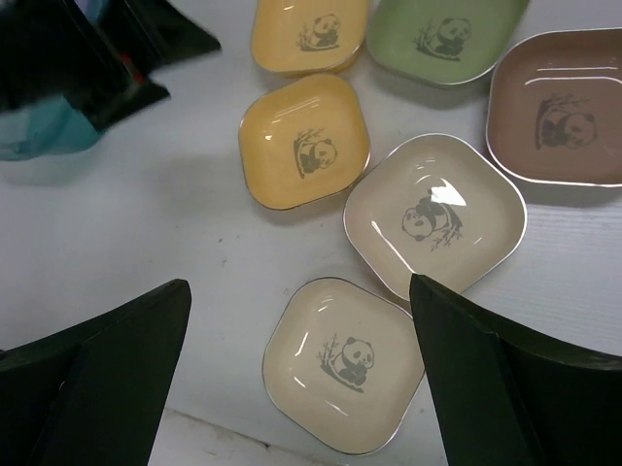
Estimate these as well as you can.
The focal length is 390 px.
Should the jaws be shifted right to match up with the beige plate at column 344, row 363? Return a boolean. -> true
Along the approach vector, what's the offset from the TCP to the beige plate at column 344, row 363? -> 6.8 centimetres
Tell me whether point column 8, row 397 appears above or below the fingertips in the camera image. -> below
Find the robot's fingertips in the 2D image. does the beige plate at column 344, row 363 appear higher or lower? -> lower
